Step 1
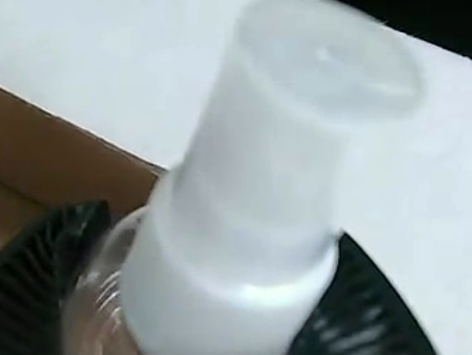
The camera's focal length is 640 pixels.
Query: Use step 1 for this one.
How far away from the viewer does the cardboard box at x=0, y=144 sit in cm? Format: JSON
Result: {"answer_cm": 18.2}
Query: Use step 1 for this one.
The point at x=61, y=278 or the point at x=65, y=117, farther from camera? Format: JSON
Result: {"answer": "point at x=65, y=117"}
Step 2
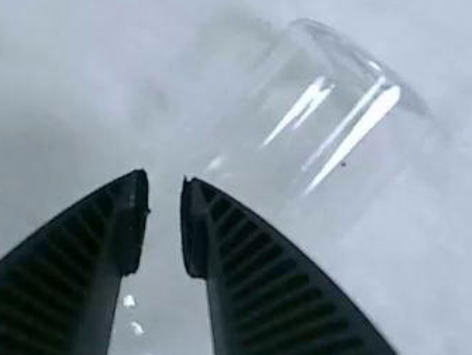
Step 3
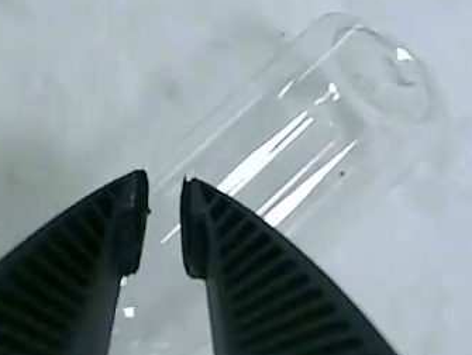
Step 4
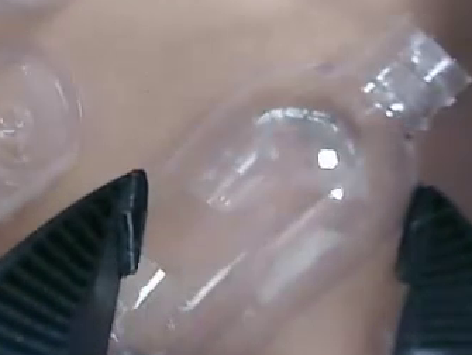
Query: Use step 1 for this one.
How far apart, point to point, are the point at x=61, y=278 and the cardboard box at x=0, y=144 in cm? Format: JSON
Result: {"answer_cm": 9.1}
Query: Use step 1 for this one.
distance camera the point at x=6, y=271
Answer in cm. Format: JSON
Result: {"answer_cm": 10.1}
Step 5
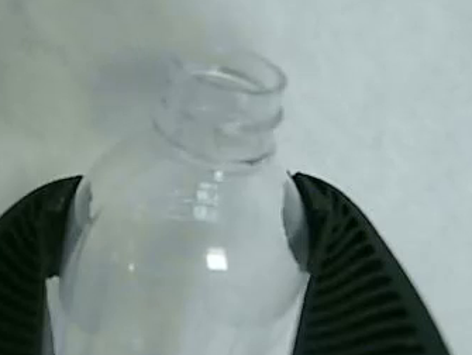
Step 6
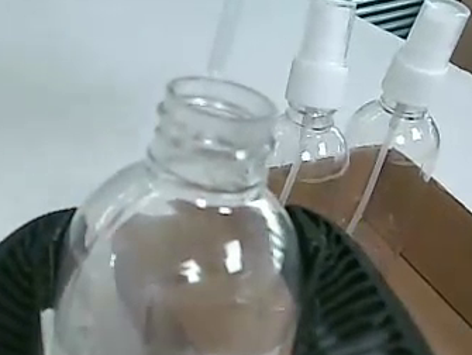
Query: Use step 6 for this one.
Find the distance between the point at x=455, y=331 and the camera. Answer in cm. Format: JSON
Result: {"answer_cm": 32.6}
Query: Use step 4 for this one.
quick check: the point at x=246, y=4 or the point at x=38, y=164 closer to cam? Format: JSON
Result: {"answer": "point at x=246, y=4"}
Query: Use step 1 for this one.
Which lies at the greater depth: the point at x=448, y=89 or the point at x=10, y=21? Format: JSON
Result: {"answer": "point at x=448, y=89"}
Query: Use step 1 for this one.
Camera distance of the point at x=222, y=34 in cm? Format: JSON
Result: {"answer_cm": 24.3}
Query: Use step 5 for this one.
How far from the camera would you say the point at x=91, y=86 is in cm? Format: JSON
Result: {"answer_cm": 13.2}
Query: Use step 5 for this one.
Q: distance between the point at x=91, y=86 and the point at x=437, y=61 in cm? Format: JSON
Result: {"answer_cm": 7.3}
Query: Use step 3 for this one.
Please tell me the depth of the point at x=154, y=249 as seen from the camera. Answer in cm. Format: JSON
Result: {"answer_cm": 17.0}
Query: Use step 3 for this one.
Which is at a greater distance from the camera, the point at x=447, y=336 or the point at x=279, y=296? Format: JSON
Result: {"answer": "point at x=447, y=336"}
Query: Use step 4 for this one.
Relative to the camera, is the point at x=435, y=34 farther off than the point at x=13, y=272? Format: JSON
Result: {"answer": true}
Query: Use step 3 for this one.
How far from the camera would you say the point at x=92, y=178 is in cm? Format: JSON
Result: {"answer_cm": 16.8}
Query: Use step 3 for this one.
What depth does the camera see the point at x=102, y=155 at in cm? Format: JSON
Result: {"answer_cm": 16.9}
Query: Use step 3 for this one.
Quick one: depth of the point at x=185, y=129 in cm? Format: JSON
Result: {"answer_cm": 17.4}
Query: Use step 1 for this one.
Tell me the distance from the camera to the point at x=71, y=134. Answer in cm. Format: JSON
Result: {"answer_cm": 16.6}
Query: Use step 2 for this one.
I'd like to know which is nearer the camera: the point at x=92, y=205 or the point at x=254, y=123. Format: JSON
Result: {"answer": "point at x=92, y=205"}
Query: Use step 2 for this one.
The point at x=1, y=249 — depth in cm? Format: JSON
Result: {"answer_cm": 17.4}
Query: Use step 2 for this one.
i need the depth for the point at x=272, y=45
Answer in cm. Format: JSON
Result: {"answer_cm": 17.3}
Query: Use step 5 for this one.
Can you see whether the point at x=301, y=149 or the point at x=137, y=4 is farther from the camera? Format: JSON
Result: {"answer": "point at x=301, y=149"}
